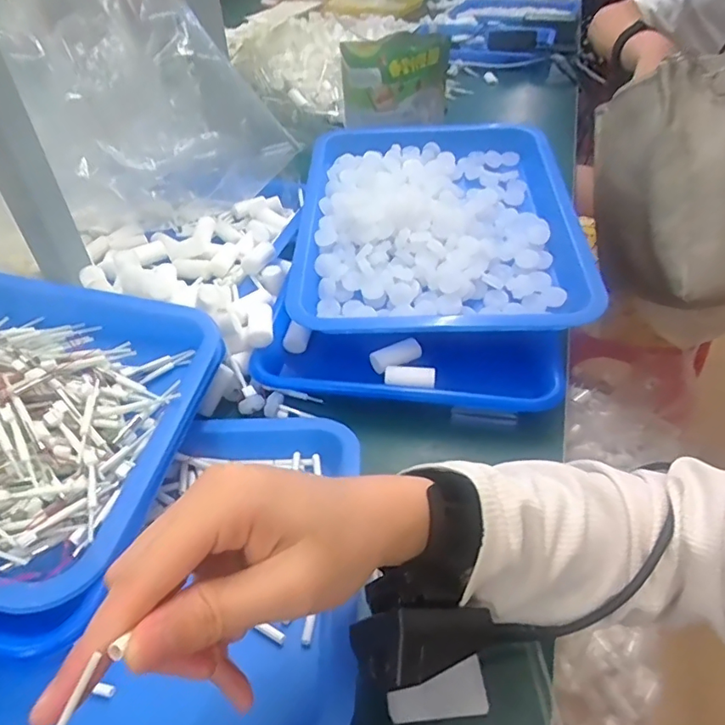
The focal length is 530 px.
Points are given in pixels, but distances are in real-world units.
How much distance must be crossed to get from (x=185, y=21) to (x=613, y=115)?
55.1cm

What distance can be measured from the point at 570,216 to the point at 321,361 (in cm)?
26.6

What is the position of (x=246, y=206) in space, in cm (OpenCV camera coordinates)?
(-13.8, -18.6, 63.7)

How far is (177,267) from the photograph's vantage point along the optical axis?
55.1 centimetres

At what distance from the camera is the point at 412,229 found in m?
0.502

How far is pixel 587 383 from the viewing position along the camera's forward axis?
1.502 meters

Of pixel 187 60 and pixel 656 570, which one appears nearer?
pixel 656 570

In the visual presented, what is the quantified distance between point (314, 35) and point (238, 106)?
65.7cm

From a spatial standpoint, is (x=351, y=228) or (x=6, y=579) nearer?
(x=6, y=579)

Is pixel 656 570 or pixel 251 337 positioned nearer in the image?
pixel 656 570

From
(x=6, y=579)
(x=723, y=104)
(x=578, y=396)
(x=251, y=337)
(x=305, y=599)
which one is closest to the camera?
(x=305, y=599)

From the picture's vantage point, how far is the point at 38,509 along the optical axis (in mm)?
304

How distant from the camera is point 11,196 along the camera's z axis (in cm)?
42.2

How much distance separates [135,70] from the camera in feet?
1.874

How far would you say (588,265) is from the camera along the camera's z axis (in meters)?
0.451

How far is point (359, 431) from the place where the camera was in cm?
42.2

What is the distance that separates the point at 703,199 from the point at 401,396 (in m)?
0.443

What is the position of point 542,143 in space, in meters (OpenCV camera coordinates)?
(0.197, -0.240, 0.585)

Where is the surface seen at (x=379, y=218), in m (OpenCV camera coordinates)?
(0.016, -0.136, 0.505)

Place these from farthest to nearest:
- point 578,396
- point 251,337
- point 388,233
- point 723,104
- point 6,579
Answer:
1. point 578,396
2. point 723,104
3. point 388,233
4. point 251,337
5. point 6,579

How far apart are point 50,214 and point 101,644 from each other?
383 millimetres

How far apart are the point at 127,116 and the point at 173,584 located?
1.886 feet

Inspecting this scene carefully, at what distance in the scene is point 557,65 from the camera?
3.413 ft
